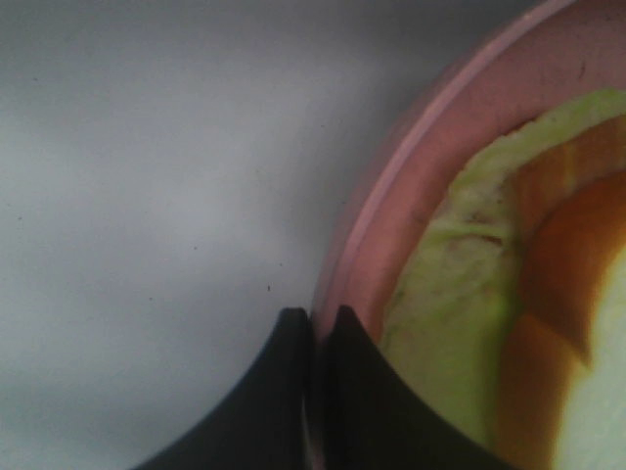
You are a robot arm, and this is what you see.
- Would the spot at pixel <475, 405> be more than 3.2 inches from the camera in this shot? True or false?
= True.
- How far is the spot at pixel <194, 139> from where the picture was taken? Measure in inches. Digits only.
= 8.0
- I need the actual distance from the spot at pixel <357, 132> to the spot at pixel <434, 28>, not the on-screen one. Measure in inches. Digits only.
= 2.5
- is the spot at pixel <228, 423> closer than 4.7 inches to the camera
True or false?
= True.
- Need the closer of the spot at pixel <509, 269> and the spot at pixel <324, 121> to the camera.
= spot at pixel <509, 269>
